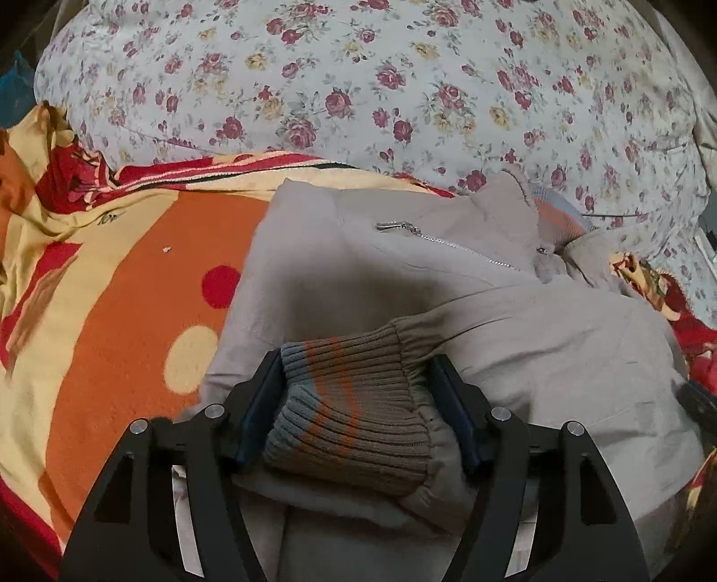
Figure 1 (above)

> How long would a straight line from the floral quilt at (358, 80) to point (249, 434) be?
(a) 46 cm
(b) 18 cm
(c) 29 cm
(c)
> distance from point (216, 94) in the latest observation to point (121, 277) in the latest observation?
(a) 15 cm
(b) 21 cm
(b)
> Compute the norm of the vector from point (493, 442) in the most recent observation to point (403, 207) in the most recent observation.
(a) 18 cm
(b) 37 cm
(a)
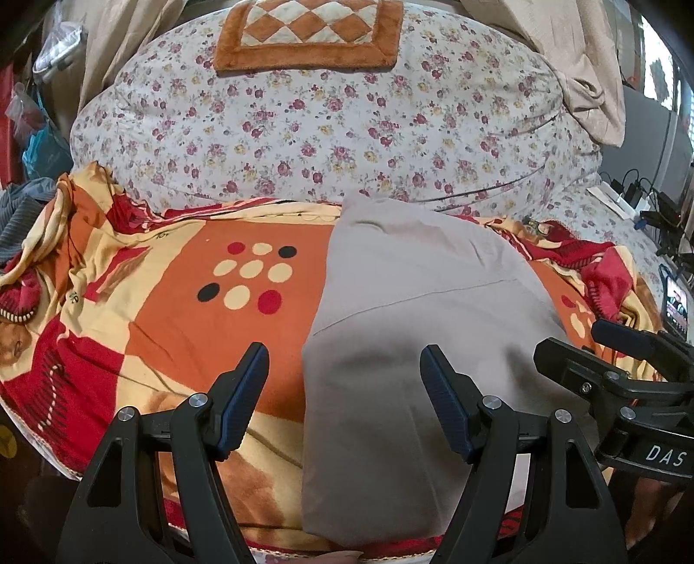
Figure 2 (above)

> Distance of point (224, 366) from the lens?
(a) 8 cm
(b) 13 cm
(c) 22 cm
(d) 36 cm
(c)
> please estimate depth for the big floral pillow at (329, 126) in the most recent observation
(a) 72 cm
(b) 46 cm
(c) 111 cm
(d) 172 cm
(b)
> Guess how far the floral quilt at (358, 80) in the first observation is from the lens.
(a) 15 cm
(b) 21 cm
(b)
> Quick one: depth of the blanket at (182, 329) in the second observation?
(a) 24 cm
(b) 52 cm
(a)
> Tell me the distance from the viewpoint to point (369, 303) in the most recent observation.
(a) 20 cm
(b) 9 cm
(a)
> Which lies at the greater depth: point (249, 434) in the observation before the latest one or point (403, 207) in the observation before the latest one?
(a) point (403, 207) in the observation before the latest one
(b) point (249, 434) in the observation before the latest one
(a)
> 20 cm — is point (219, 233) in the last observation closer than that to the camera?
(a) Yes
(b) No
(b)
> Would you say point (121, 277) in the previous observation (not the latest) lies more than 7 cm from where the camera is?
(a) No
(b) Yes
(b)
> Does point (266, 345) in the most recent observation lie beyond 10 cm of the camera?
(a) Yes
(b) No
(a)
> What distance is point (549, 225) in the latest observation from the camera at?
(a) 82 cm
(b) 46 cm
(b)
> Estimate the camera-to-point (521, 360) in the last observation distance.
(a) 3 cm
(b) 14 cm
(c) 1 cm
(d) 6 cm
(b)
